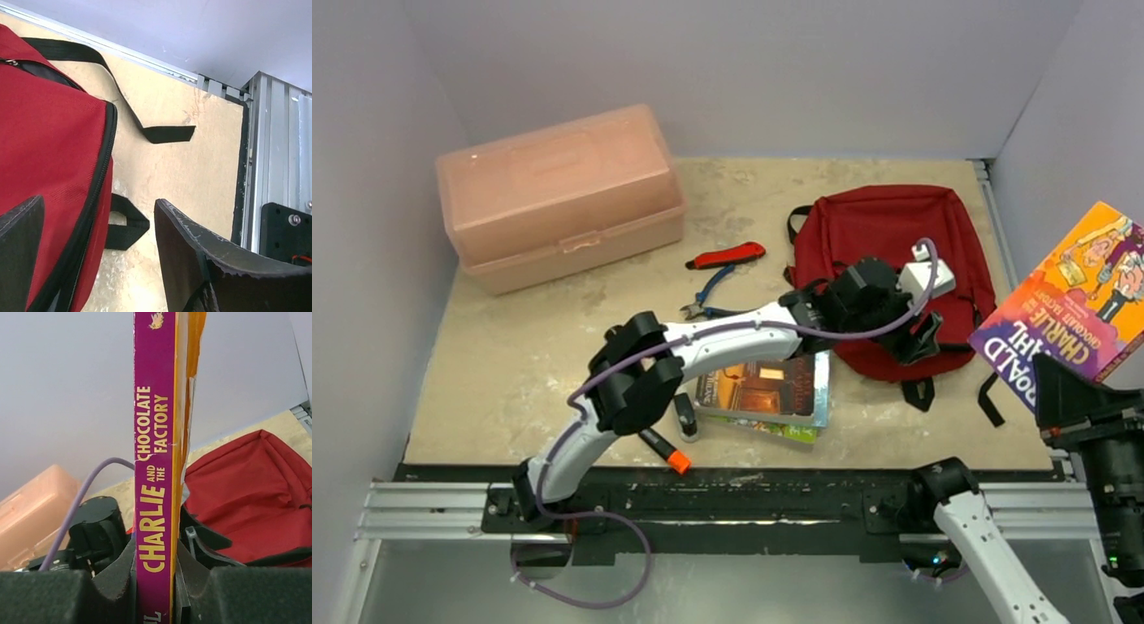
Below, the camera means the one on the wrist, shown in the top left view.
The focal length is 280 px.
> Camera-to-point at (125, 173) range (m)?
0.319
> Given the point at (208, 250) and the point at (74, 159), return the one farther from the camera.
point at (74, 159)
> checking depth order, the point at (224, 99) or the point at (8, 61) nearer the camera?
point at (8, 61)
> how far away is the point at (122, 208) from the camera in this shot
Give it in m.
0.299
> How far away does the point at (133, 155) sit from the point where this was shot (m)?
0.330
